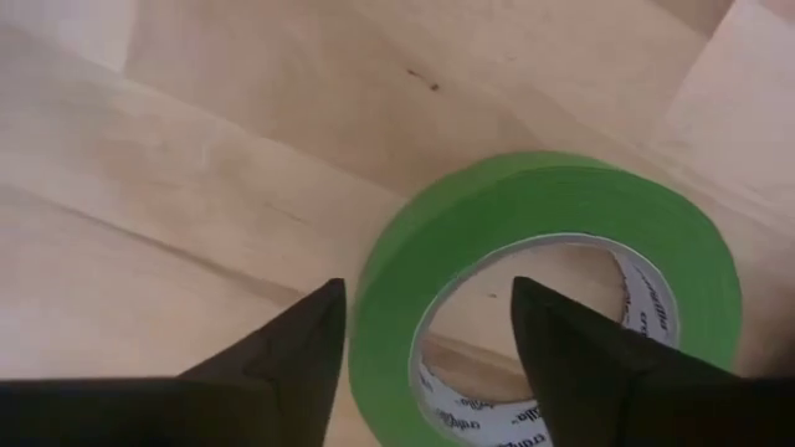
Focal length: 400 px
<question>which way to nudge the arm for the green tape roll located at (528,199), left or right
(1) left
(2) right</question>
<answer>(2) right</answer>
